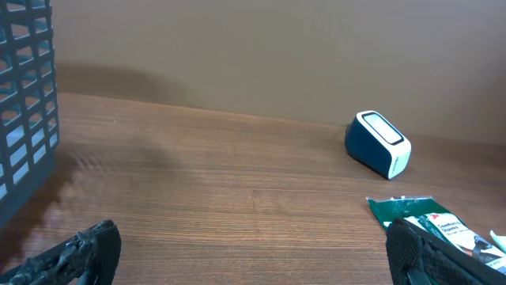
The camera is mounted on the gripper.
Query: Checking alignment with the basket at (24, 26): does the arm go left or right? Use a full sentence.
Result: Relative to my fingers, the basket is on my left.
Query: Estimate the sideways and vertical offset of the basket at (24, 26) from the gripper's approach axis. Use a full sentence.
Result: The sideways and vertical offset from the gripper's axis to the basket at (24, 26) is 0.221m to the left and 0.065m up.
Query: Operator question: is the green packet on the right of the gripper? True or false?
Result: true
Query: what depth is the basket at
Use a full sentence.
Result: Relative to the camera, the basket sits at a depth of 0.245m.
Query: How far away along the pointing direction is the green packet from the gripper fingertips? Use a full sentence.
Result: Only counting the approach direction, the green packet is forward of the fingertip plane by 0.244m.
